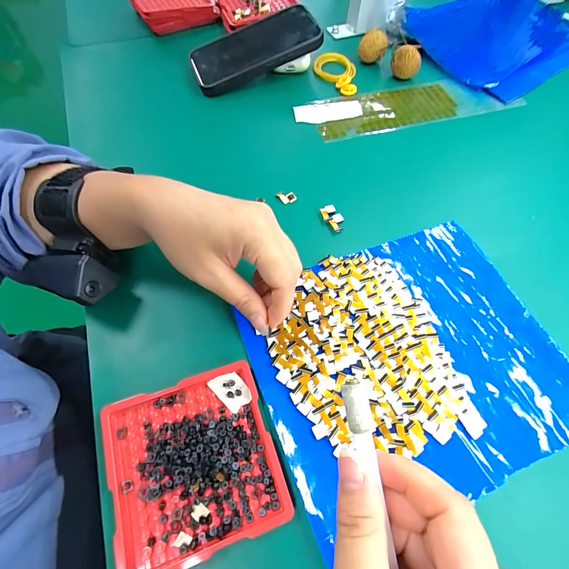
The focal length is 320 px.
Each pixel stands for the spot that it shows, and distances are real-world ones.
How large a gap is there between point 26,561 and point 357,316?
0.26 meters

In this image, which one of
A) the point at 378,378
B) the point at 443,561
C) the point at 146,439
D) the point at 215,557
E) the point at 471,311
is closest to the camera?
the point at 443,561

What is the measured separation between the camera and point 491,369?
9.64 inches

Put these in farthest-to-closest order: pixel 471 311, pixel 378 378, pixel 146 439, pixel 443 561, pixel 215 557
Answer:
pixel 471 311
pixel 378 378
pixel 146 439
pixel 215 557
pixel 443 561

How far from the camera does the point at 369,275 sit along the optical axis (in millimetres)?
276

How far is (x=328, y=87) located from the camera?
41.0 centimetres

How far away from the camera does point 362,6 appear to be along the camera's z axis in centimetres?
43.3

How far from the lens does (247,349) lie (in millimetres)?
242

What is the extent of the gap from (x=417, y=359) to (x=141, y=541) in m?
0.21

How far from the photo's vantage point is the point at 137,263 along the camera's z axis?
10.25 inches

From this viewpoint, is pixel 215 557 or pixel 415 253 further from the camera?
pixel 415 253

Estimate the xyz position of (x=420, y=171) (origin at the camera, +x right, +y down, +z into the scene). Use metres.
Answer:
(0.199, -0.166, 0.467)

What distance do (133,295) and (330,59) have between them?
0.40 metres

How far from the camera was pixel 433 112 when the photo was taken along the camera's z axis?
42.2 centimetres

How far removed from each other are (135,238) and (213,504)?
0.18 m

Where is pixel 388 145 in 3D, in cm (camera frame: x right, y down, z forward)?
(13.3, -17.7, 40.6)

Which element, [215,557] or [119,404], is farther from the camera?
[119,404]

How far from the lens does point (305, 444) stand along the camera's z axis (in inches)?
8.45

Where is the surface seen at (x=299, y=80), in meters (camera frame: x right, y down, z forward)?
(0.019, -0.261, 0.408)

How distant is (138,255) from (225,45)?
30.4cm

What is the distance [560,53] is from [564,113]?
8.2 centimetres

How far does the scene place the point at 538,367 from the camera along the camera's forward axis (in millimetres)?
245

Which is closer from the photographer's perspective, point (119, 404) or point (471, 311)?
point (119, 404)
